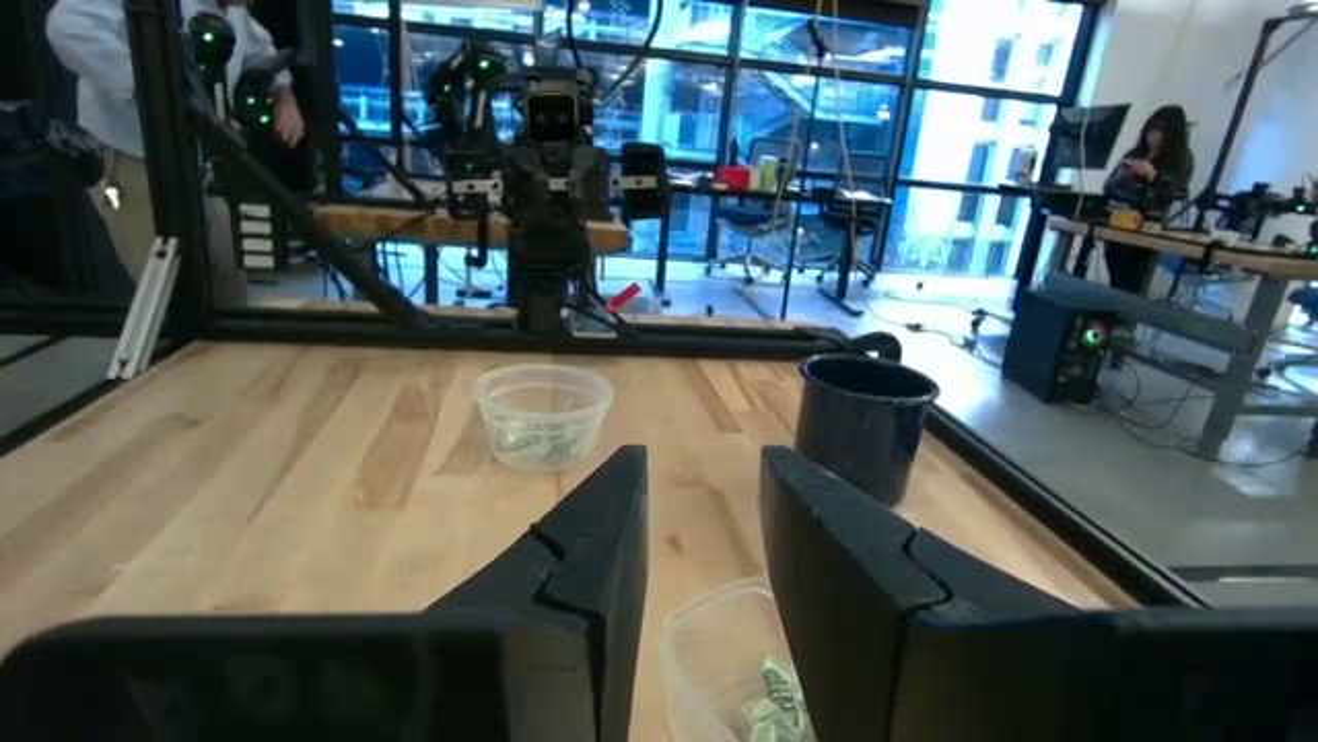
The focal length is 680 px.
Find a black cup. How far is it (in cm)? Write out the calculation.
Position in the image: (872, 452)
Endpoints: (801, 403), (916, 443)
Apparent size = sqrt((916 - 801)**2 + (443 - 403)**2) = 122 px
Physical size ~ 8.4 cm
Depth = focal length * physical size / apparent size = 680 * 8.4 / 122 = 46.8 cm
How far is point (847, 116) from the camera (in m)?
4.319
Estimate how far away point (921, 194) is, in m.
4.517
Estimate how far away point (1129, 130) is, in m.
4.017
